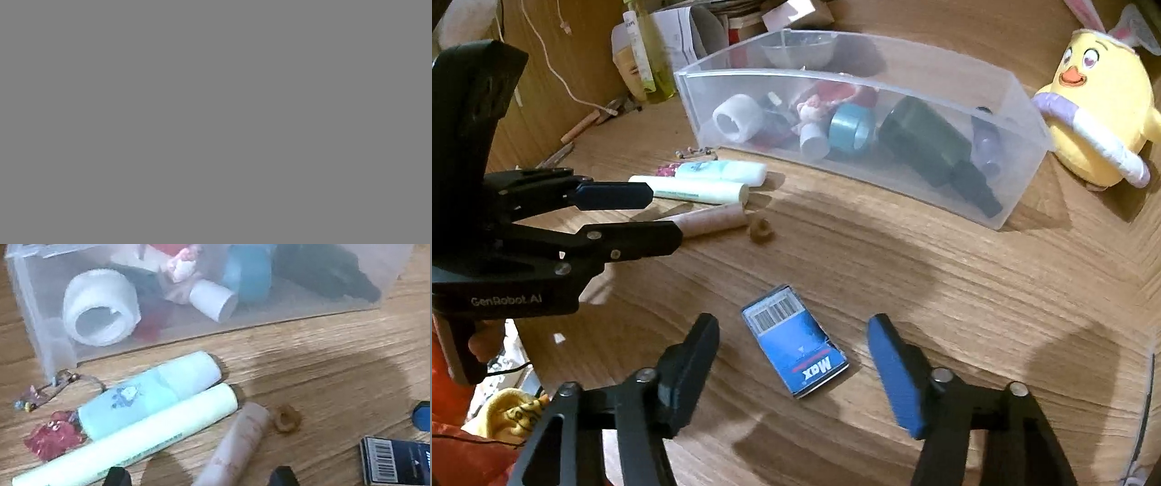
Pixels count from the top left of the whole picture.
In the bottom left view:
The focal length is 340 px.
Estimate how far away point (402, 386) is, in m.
0.193
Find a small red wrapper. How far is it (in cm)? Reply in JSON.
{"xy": [53, 439], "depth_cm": 14.7}
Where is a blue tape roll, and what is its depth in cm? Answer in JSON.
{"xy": [246, 270], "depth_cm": 16.9}
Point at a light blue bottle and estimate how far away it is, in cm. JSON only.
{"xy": [152, 392], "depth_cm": 15.7}
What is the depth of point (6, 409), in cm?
15.8
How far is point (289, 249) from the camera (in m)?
0.166
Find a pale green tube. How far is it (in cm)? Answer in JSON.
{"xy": [125, 455], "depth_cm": 13.8}
